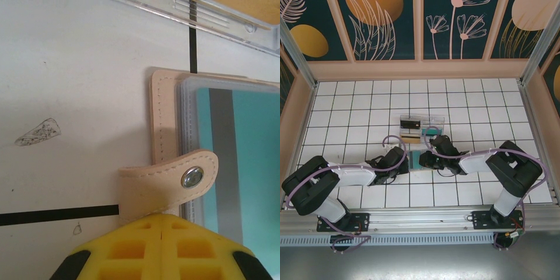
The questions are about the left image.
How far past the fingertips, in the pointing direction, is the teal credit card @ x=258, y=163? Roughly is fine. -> 2 centimeters.
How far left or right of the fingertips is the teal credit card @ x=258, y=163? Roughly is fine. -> Right 4 centimeters.
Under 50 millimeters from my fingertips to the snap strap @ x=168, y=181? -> Yes.
